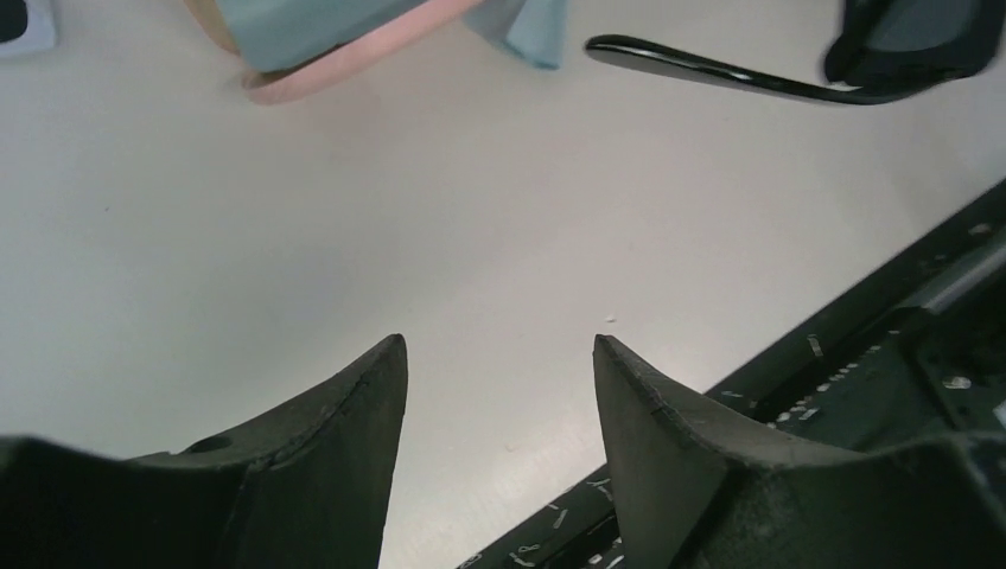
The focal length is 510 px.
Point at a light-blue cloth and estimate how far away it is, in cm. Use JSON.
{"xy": [522, 24], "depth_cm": 29.1}
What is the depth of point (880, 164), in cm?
34.9
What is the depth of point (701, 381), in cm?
31.5
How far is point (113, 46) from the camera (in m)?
0.267
